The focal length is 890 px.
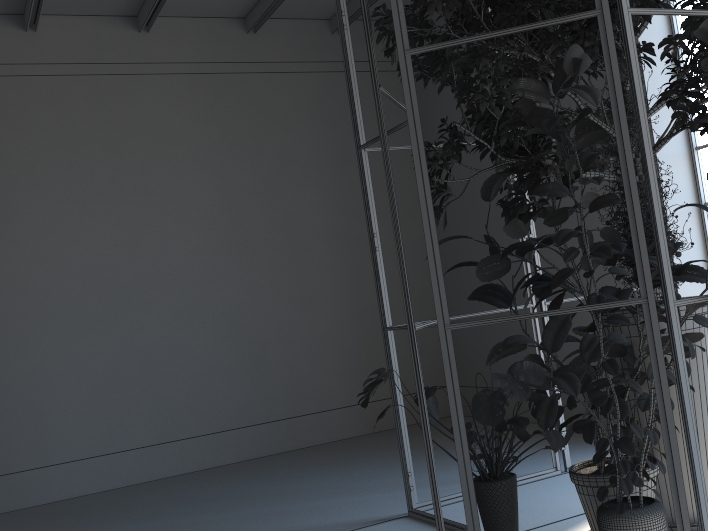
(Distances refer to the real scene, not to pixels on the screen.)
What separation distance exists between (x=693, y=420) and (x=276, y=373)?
5.86 metres

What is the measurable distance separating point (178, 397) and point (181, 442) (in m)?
0.41

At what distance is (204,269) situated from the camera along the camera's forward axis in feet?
28.0

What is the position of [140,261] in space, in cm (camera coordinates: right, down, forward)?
(-197, -4, 831)

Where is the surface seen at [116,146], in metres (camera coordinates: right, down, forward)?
(-2.20, -1.10, 8.33)

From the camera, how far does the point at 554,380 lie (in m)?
3.30

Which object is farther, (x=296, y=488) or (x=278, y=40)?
(x=278, y=40)

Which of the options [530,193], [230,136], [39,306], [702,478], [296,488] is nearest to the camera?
[702,478]

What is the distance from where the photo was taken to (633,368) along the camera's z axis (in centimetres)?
427

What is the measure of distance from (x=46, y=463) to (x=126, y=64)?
369 centimetres

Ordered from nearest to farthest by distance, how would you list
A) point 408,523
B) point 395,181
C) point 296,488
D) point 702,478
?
1. point 702,478
2. point 408,523
3. point 296,488
4. point 395,181

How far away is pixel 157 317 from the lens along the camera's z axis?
832cm

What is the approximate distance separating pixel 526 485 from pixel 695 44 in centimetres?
301

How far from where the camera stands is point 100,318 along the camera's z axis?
812 cm

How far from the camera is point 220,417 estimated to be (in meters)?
8.46

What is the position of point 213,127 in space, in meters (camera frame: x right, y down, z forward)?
(-1.37, -1.34, 8.71)

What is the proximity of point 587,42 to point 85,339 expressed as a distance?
5677mm

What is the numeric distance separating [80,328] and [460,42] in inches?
220

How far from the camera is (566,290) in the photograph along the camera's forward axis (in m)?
4.13

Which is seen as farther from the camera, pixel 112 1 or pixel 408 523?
pixel 112 1

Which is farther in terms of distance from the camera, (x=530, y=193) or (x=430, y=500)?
(x=430, y=500)

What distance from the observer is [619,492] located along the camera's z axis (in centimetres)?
382

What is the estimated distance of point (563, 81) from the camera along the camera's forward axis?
311 centimetres
